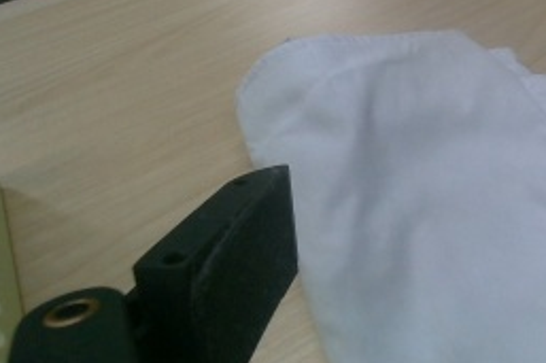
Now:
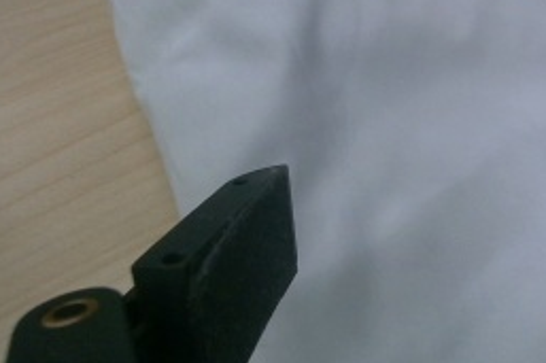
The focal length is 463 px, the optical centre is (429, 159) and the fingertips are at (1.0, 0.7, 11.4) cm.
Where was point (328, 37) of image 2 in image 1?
[379, 116]
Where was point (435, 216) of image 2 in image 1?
[451, 235]
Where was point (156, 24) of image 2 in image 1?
[269, 112]
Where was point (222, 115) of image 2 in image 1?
[312, 169]
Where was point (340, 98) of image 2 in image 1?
[387, 156]
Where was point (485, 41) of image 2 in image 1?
[482, 115]
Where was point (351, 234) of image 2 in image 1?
[395, 250]
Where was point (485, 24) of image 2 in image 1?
[481, 103]
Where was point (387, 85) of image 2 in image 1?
[417, 147]
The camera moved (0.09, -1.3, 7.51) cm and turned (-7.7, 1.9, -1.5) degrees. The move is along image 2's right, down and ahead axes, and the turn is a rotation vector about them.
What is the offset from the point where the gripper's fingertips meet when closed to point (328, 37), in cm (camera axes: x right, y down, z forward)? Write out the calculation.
Same point in image 1: (379, 116)
Lens distortion: small
Corrected for the turn = (379, 116) rotated by (7.7, -1.9, 1.5) degrees = (364, 50)
Shift in x = 364 − 328 = 36 px
Pixels from centre = 364 − 429 = -65 px
Depth = (focal length × move right − pixels from centre × move ahead) ÷ shift = (463 × 0.09 − (-65) × 7.51) ÷ 36 = (41.67 − (-488.15)) ÷ 36 = 529.82 ÷ 36 = 14.7 cm
Right of the camera = (x − centre x) × depth ÷ focal length = (328 − 429) × 14.7 ÷ 463 = -3.2 cm
Down from the camera = (y − centre y) × depth ÷ focal length = (37 − 159) × 14.7 ÷ 463 = -3.9 cm
From the fingertips = (right, down, depth) − fingertips = (-3.2, -3.9, 14.7) − (1.0, 0.7, 11.4) = (-4.2, -4.6, 3.3) cm
Would the fingertips close on that exact spot? no
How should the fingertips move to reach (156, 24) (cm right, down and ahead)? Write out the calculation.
Same point in image 1: (269, 112)
Lens distortion: small
Corrected for the turn = (269, 112) rotated by (7.7, -1.9, 1.5) degrees = (250, 42)
Shift in x = 250 − 156 = 94 px
Pixels from centre = 250 − 429 = -179 px
Depth = (focal length × move right − pixels from centre × move ahead) ÷ shift = (463 × 0.09 − (-179) × 7.51) ÷ 94 = (41.67 − (-1344.29)) ÷ 94 = 1385.96 ÷ 94 = 14.7 cm
Right of the camera = (x − centre x) × depth ÷ focal length = (156 − 429) × 14.7 ÷ 463 = -8.7 cm
Down from the camera = (y − centre y) × depth ÷ focal length = (24 − 159) × 14.7 ÷ 463 = -4.3 cm
From the fingertips = (right, down, depth) − fingertips = (-8.7, -4.3, 14.7) − (1.0, 0.7, 11.4) = (-9.7, -5.0, 3.3) cm
Would the fingertips close on that exact spot? no
